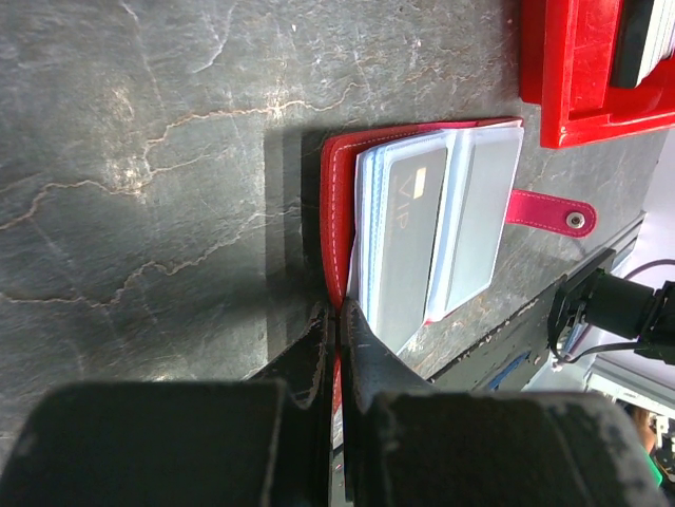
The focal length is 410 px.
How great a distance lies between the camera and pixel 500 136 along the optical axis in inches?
7.57

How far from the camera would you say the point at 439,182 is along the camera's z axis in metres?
0.163

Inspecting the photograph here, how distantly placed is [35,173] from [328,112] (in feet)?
0.264

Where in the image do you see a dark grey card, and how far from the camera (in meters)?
(406,238), 0.155 meters

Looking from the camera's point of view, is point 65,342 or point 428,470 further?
point 65,342

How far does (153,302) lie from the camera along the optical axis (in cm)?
11.0

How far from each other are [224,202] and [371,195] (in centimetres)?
4.5

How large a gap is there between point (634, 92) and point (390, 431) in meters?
0.225

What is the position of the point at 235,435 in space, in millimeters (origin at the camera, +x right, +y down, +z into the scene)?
(-8, 14, 31)

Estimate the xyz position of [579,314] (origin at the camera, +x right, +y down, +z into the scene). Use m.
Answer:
(0.261, 0.066, 0.455)

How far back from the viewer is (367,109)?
0.143m

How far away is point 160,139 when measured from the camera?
0.320 feet

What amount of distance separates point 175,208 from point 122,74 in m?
0.032

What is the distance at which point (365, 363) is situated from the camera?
0.088 meters

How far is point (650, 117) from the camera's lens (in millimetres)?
191

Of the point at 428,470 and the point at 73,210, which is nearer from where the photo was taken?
the point at 428,470

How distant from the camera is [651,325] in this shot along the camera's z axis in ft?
1.350

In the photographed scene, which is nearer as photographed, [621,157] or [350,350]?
[350,350]
